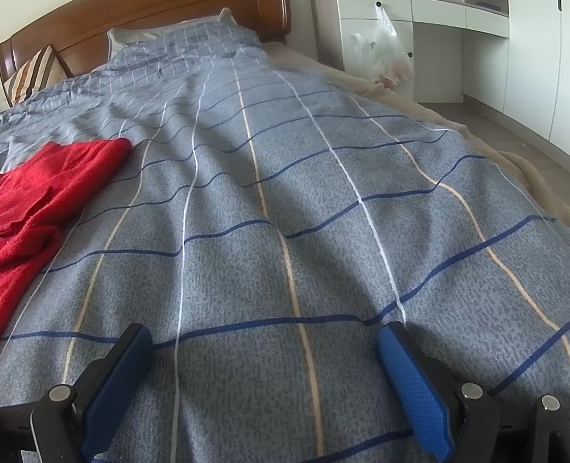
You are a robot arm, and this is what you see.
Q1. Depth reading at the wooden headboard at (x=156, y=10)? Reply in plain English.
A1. 119.6 cm or so.

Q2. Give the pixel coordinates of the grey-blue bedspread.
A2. (x=285, y=218)

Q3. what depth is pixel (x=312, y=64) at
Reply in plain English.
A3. I'd say 81.5 cm.

